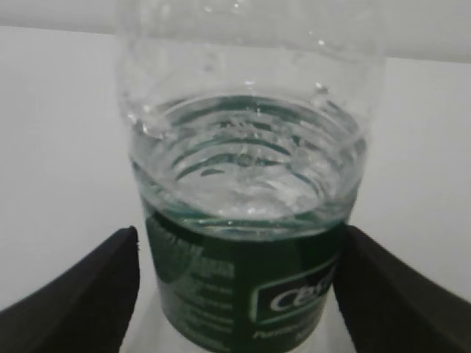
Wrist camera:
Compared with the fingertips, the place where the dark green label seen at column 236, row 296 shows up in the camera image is lower.
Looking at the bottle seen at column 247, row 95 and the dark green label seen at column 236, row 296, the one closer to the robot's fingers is the dark green label.
